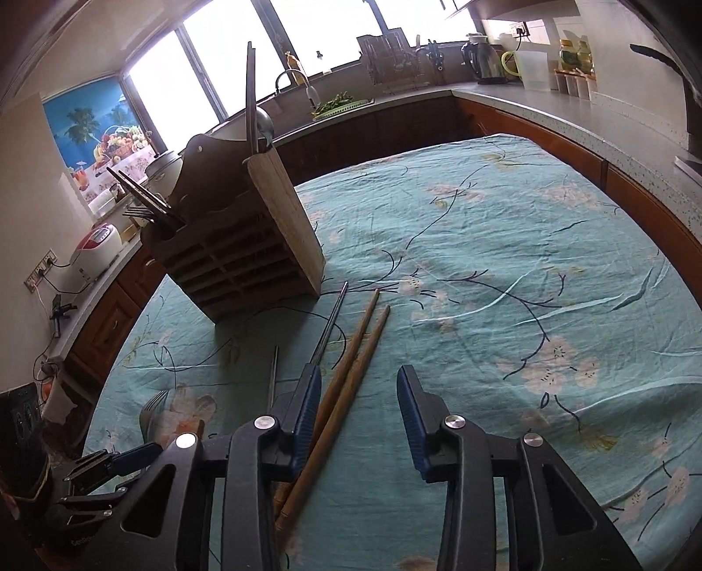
From the viewpoint, the surface at (313, 70) is farther than the surface at (345, 516) by approximately 110.6 cm.
